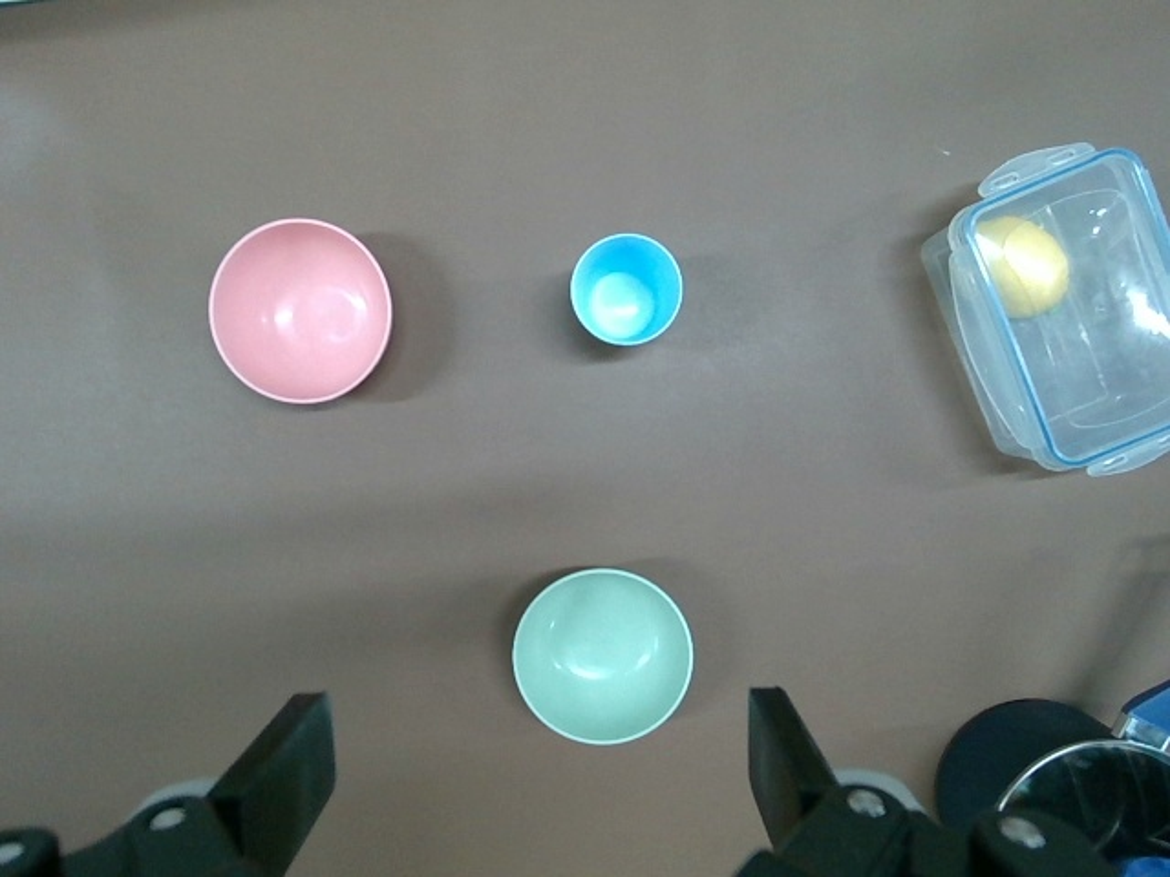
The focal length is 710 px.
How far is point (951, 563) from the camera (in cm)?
57.7
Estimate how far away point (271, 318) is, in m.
0.554
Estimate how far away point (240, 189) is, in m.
0.561
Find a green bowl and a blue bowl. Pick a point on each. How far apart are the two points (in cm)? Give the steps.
Green bowl: at (604, 649), depth: about 57.9 cm
Blue bowl: at (627, 278), depth: about 55.8 cm
Difference in the image plane: about 29.9 cm
Depth difference = 57.9 - 55.8 = 2.1 cm
Straight-line distance = sqrt(difference in the image plane^2 + depth difference^2) = sqrt(29.9^2 + 2.1^2) = 30.0 cm
